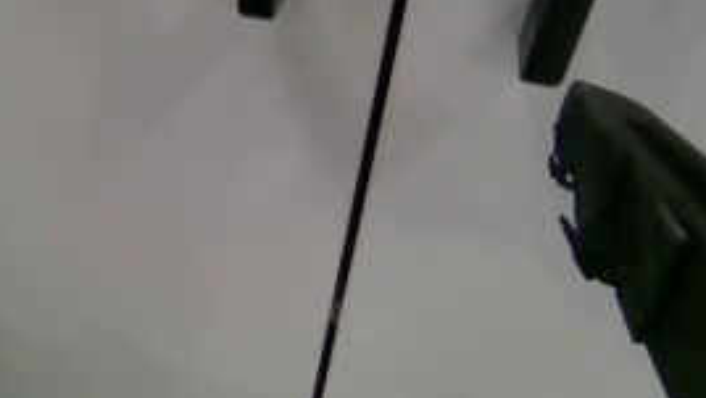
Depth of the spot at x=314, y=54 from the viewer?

approximately 282 millimeters

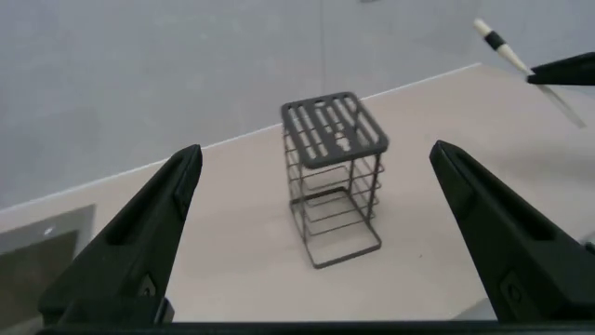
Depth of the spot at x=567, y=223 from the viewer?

approximately 523 millimeters

